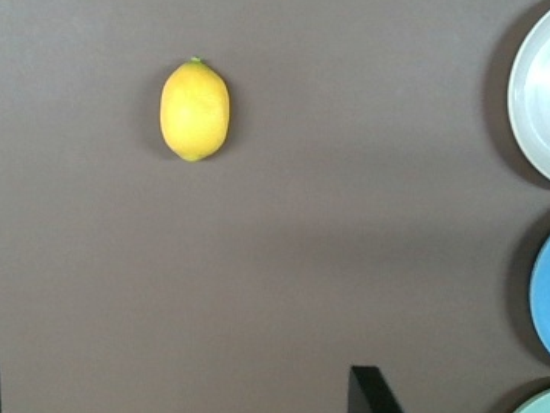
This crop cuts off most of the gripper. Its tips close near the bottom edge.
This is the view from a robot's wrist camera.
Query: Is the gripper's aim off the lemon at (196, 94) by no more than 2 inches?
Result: no
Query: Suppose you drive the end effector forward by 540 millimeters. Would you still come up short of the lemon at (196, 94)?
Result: no
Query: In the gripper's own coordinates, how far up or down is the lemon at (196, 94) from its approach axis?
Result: up by 3.8 inches
